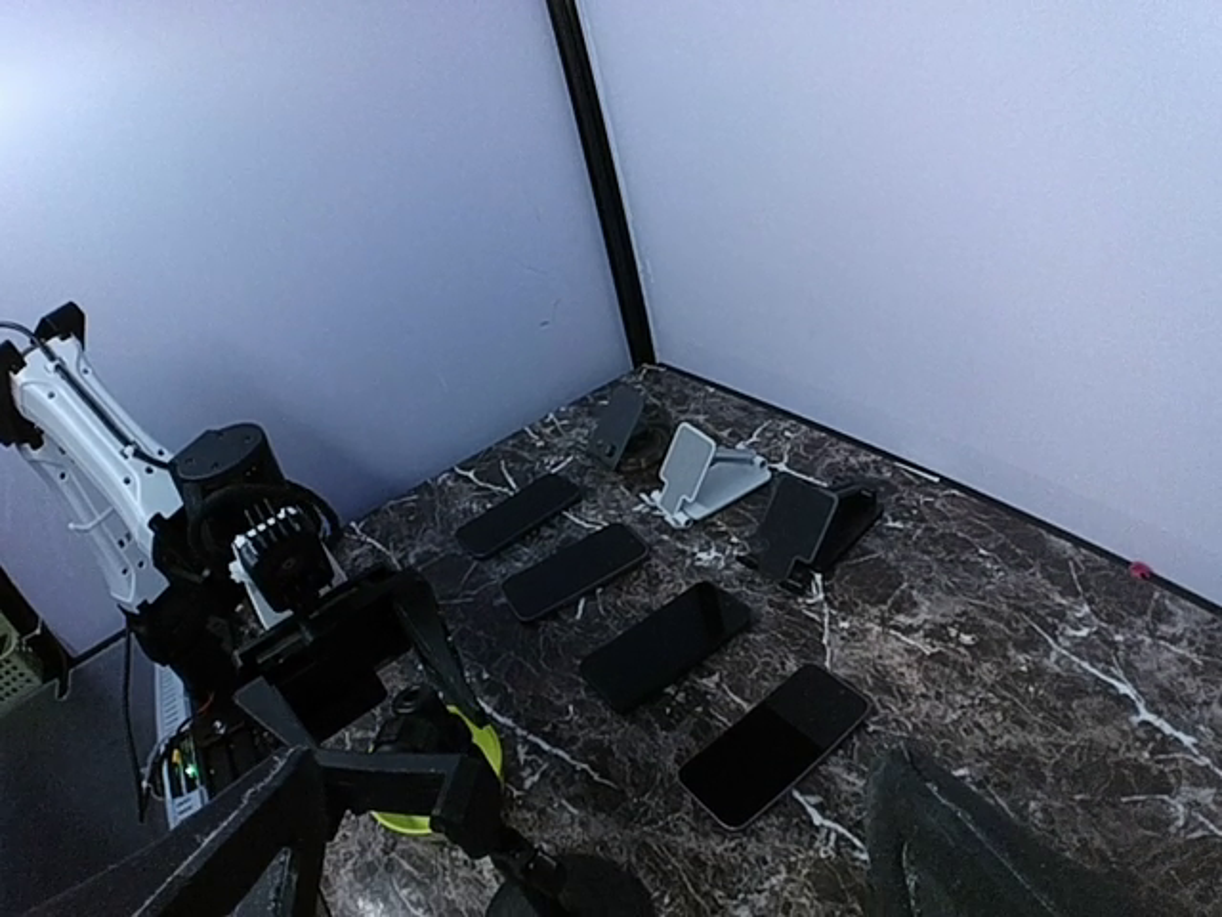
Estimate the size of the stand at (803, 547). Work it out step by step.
Physical span: about 10.2 cm
Endpoints: (784, 587), (834, 487)
Span in pixels = sqrt((834 - 784)^2 + (587 - 487)^2) = 112 px
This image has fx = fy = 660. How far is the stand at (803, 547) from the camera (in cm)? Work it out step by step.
Distance from the camera = focal length * physical span / span in pixels = 660 * 10.2 / 112 = 60.1 cm
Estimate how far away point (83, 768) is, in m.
0.53
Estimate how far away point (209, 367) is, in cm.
71.0
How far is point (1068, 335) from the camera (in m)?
0.47
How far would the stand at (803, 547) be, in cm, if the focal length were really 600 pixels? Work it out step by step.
Distance from the camera = focal length * physical span / span in pixels = 600 * 10.2 / 112 = 54.6 cm
